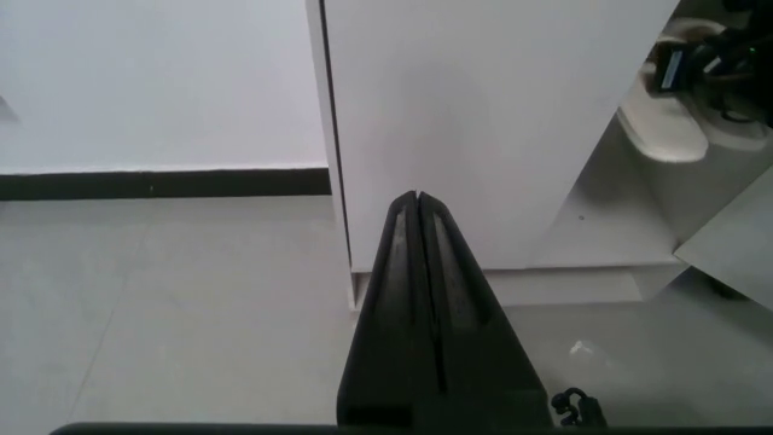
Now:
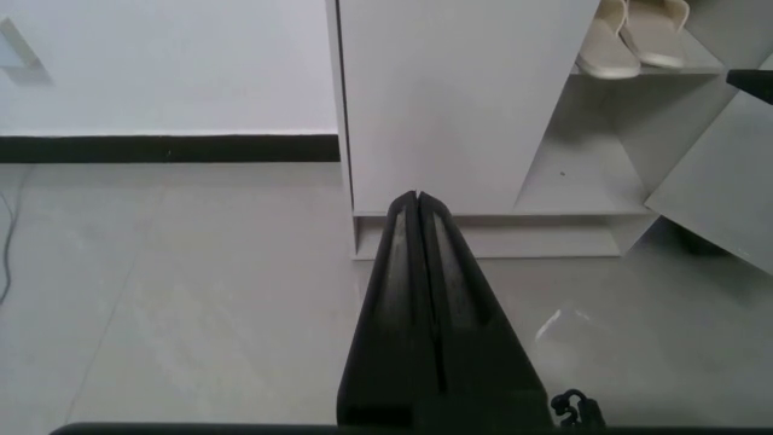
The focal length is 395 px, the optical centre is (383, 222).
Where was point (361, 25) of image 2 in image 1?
[351, 81]
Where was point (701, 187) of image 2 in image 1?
[745, 243]
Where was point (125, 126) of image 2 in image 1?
[101, 161]
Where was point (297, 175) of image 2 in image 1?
[289, 212]
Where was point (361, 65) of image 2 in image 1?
[352, 124]
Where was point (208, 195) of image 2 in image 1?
[192, 235]
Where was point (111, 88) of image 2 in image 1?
[83, 123]
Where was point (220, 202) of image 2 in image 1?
[205, 243]
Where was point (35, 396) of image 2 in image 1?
out of view
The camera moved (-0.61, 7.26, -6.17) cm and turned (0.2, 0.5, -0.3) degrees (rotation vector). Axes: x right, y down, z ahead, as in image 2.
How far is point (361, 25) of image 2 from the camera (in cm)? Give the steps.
Same point in image 1: (351, 81)
Lens distortion: small
With the camera's turn undone = (351, 81) rotated by (-0.2, -0.5, 0.3) degrees = (348, 82)
Shift in y = 82 - 25 = 57 px
Pixels from centre = 82 - 222 = -140 px
Depth = (focal length · move down - pixels from centre · move ahead) / shift = (395 · 7.26 - (-140) · (-6.17)) / 57 = (2867.7 - 863.8) / 57 = 2003.9 / 57 = 35.2 cm
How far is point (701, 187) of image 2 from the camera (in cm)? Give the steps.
Same point in image 1: (745, 243)
Lens distortion: too large to triangulate
Estimated depth ≈ 50.2 cm
